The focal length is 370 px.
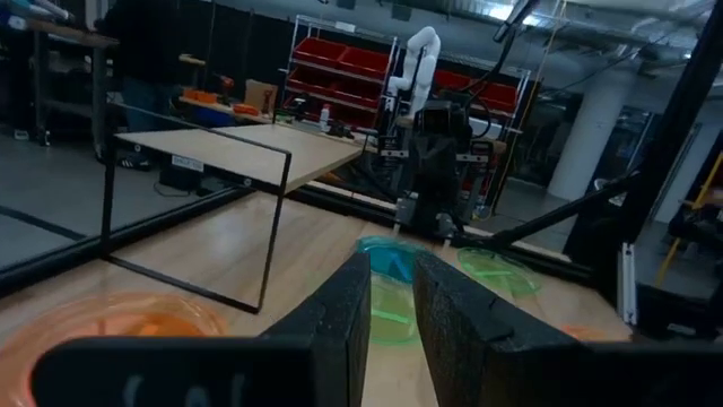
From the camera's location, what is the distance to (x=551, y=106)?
13.570ft

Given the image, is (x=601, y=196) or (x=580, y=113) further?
(x=580, y=113)

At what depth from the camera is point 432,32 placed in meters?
2.714

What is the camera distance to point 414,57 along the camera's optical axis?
9.114 feet

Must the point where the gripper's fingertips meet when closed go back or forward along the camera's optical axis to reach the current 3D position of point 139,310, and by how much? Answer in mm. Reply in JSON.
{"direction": "forward", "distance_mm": 246}

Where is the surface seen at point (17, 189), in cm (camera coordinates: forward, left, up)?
(242.1, 231.6, 12.0)

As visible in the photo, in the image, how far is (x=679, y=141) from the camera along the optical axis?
0.624 m

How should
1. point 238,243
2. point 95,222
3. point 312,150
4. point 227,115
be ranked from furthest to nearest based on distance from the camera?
1. point 227,115
2. point 95,222
3. point 312,150
4. point 238,243

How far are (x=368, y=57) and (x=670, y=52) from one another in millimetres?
3253

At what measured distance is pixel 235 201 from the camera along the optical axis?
2.289ft

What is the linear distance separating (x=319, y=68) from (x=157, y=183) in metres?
1.789

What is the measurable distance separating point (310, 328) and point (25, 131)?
4.580 m

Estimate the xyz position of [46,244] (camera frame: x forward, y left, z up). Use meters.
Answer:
(1.932, 1.693, -0.200)

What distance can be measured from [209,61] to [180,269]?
358.0cm

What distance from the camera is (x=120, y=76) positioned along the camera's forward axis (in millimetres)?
2810

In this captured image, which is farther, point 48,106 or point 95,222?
point 48,106

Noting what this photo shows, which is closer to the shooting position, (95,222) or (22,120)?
(95,222)

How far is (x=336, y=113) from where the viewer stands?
3410mm

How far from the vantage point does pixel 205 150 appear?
0.415 m

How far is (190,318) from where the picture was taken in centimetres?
36.4

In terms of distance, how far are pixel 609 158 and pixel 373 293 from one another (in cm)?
467.5

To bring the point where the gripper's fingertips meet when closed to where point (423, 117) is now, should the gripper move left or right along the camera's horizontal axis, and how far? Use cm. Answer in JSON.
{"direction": "right", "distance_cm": 8.8}

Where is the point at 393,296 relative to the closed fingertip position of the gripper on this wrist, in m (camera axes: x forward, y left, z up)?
(0.391, -0.030, -0.103)

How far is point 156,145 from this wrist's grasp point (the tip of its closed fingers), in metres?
0.368

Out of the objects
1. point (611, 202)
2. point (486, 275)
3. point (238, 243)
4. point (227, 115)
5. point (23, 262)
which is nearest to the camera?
point (23, 262)

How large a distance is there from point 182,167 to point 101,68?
3.677 m

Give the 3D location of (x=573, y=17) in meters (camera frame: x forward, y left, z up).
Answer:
(3.919, -2.267, 2.054)
